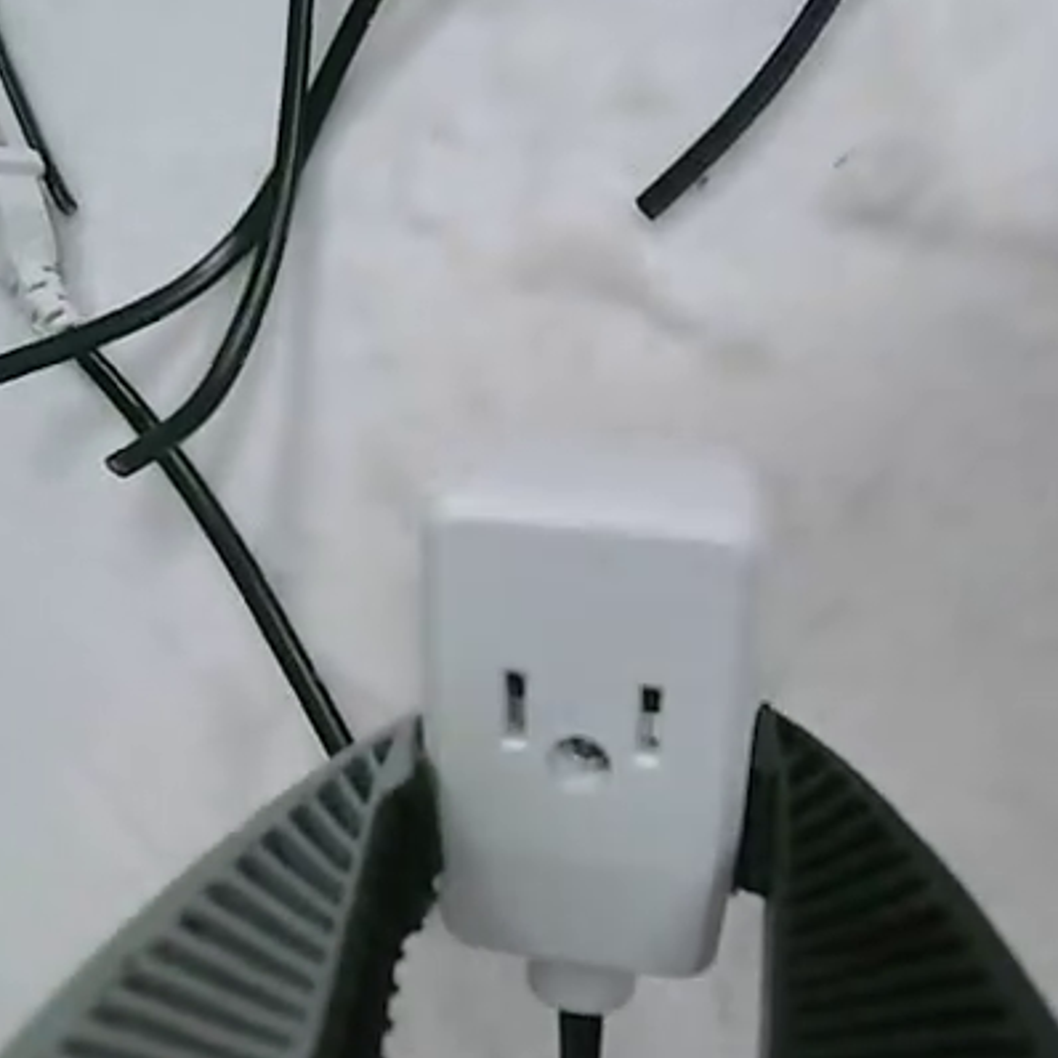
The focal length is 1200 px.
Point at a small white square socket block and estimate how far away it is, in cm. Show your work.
Position in the image: (591, 700)
Edge pixels: (426, 731), (750, 731)
Apparent span = 750 - 426 = 324 px
Physical span: about 3.1 cm
Distance from the camera = focal length * physical span / apparent span = 1200 * 3.1 / 324 = 11.5 cm
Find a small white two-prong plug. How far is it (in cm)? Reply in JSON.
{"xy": [1, 213], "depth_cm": 24.1}
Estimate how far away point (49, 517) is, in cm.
25.0
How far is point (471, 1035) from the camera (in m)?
0.21
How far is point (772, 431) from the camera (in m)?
0.19
